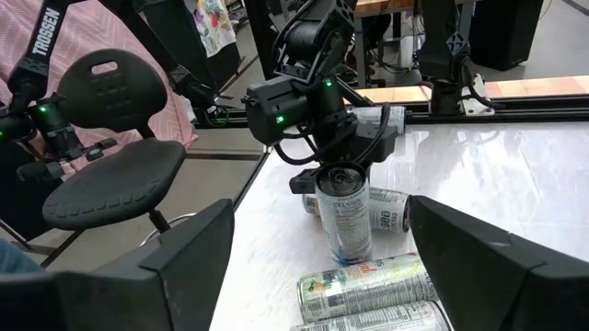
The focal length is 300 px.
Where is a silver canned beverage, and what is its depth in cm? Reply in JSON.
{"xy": [342, 180], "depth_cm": 31.4}
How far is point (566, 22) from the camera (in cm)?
268.1
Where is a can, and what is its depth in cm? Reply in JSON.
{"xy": [379, 284], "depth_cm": 31.8}
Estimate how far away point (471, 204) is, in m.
0.442
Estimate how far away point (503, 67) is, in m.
2.311
